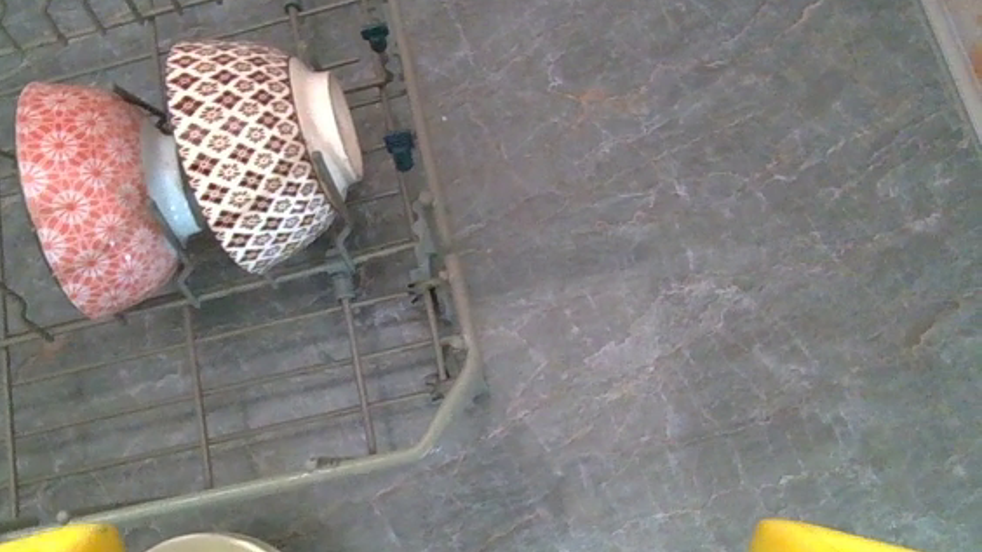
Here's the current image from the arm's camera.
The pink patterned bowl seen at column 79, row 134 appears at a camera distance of 11.4 inches.
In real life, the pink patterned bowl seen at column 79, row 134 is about 4.1 inches long.
